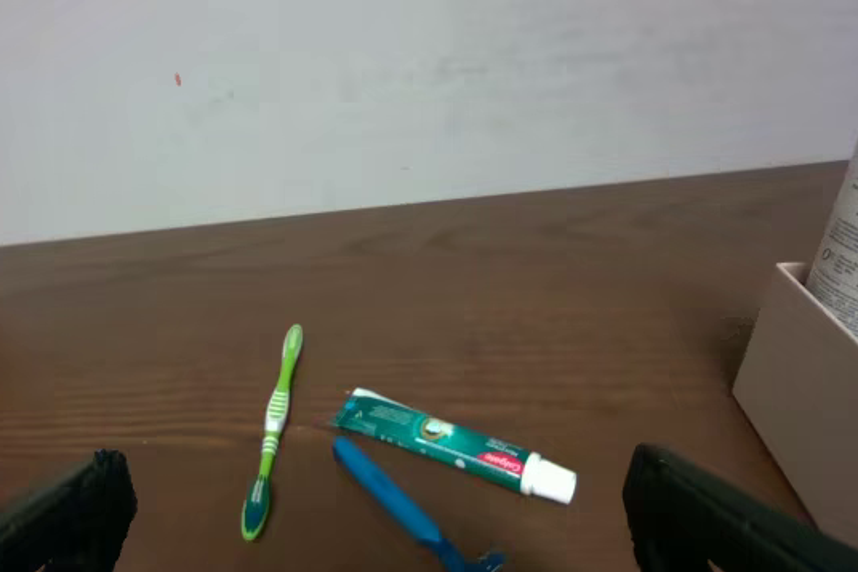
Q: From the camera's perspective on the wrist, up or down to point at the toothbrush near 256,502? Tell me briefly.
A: Looks like down.
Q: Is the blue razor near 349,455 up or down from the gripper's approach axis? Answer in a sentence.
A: In gripper coordinates, the vertical direction toward the blue razor near 349,455 is down.
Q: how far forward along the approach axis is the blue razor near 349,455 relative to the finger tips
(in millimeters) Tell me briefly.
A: Still 150 millimeters.
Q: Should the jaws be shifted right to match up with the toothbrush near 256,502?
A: no
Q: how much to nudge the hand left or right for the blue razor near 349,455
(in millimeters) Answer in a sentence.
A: I'd say 8 millimeters to the left.
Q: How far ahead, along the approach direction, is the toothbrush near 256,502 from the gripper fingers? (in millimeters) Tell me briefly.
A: Something like 126 millimeters.
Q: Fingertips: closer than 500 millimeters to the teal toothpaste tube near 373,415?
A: yes
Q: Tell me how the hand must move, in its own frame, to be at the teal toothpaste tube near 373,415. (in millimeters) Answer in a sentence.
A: You'd move 5 millimeters to the right, 136 millimeters down and 179 millimeters forward.
